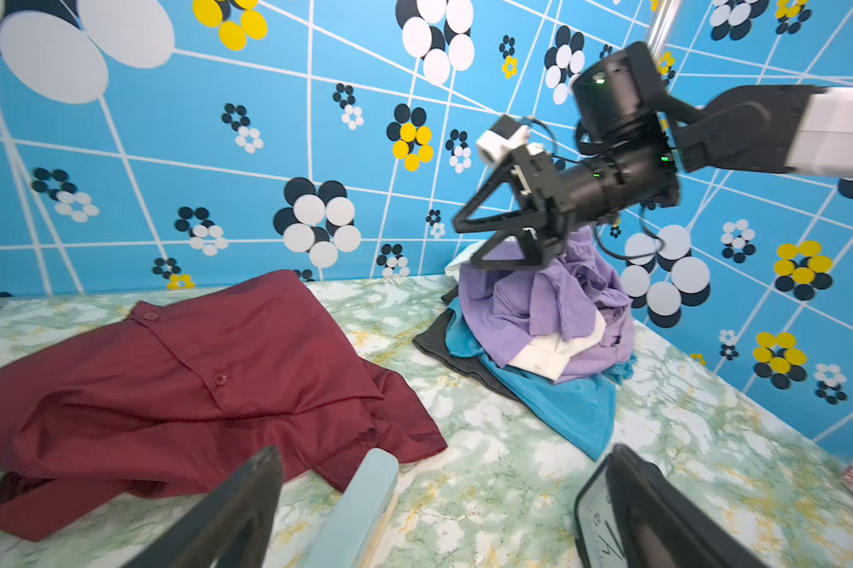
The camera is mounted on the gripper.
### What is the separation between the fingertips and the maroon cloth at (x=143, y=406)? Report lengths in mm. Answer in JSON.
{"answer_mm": 320}

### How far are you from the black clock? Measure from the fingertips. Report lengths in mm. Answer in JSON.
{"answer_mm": 53}

